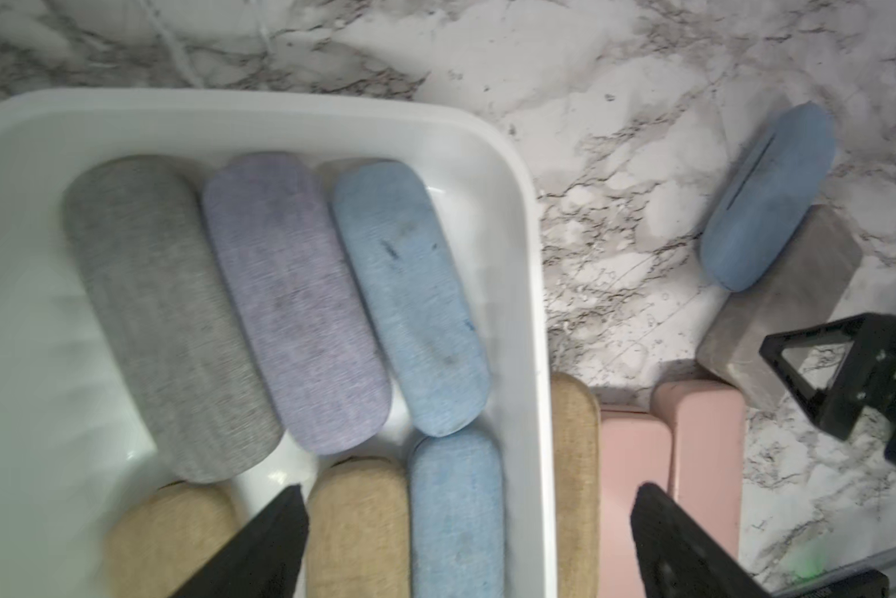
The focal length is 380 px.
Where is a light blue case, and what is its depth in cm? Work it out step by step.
Position in the image: (772, 190)
Edge pixels: (715, 282), (822, 108)
Apparent span = sqrt((822 - 715)^2 + (282 - 108)^2) = 204 px
Physical span: about 15.4 cm
Depth = focal length * physical span / apparent span = 380 * 15.4 / 204 = 28.7 cm
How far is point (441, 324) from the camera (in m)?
0.226
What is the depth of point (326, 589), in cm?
20.9
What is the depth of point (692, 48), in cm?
30.3
